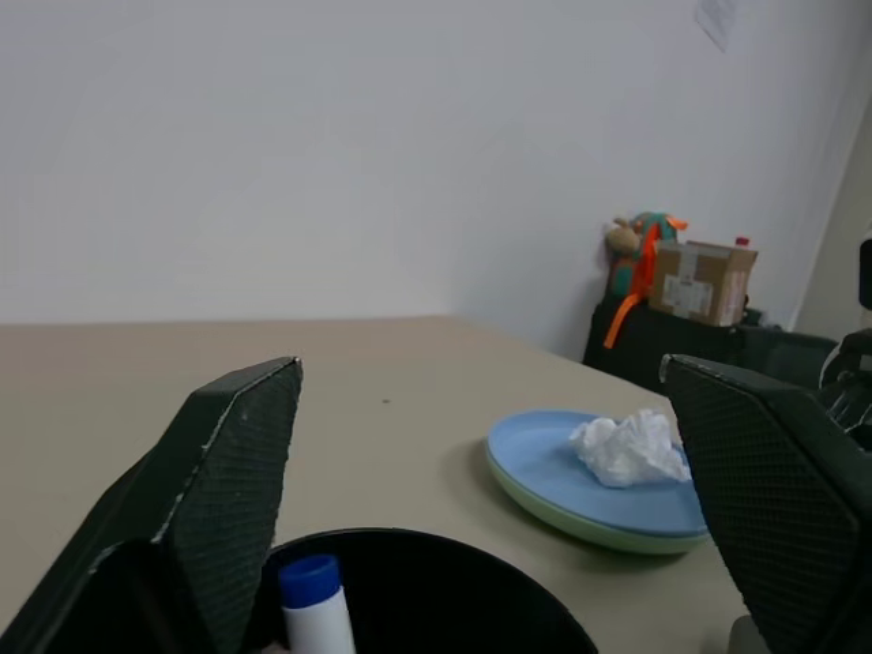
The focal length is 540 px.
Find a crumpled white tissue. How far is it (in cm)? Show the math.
Pixel: (627, 447)
Edge pixels: (623, 420), (635, 484)
Span in pixels = sqrt((635 - 623)**2 + (484 - 420)**2) = 65 px
Actual span ~ 4.9 cm
Distance from the camera = focal length * actual span / span in pixels = 540 * 4.9 / 65 = 40.7 cm
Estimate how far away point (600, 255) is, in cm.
120.7
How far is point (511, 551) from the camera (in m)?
0.32
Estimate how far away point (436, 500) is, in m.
0.35
